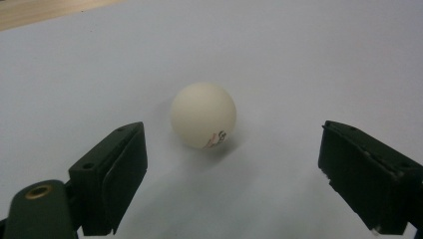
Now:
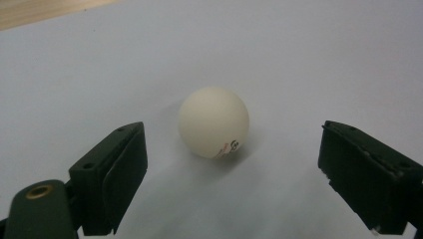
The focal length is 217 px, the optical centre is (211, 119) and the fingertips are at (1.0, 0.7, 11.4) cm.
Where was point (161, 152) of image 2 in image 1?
[155, 146]
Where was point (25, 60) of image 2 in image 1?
[24, 59]
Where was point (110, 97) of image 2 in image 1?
[107, 95]
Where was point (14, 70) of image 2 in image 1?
[13, 68]
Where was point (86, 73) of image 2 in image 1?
[83, 71]
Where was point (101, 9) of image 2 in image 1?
[98, 10]
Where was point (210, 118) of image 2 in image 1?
[200, 111]
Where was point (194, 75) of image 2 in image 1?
[187, 73]
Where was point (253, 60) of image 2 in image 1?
[245, 60]
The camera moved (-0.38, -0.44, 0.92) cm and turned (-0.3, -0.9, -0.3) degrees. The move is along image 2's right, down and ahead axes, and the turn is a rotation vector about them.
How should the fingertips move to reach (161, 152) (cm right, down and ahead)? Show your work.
In image 1: (155, 146)
Lens distortion: small
Without the rotation = (155, 146) rotated by (0.3, 0.9, 0.3) degrees = (159, 144)
Disparity in y = 144 - 152 = -8 px, too small to triangulate
Depth by eye ≈ 13.3 cm
Right of the camera = (x - centre x) × depth / focal length = (161 - 211) × 13.3 / 217 = -3.1 cm
Down from the camera = (y - centre y) × depth / focal length = (152 - 119) × 13.3 / 217 = 2.0 cm
From the fingertips = (right, down, depth) - fingertips = (-3.1, 2.0, 13.3) - (1.0, 0.7, 11.4) = (-4.1, 1.3, 1.9) cm
Between the fingers? no
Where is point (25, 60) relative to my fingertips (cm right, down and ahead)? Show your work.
In image 1: (24, 59)
Lens distortion: small
Without the rotation = (24, 59) rotated by (0.3, 0.9, 0.3) degrees = (30, 58)
Disparity in x = 30 - 25 = 5 px, too small to triangulate
Depth by eye ≈ 16.7 cm
Right of the camera ≈ -14.5 cm
Down from the camera ≈ -4.6 cm
From the fingertips = (right, down, depth) - fingertips = (-14.5, -4.6, 16.7) - (1.0, 0.7, 11.4) = (-15.5, -5.3, 5.3) cm
Between the fingers? no
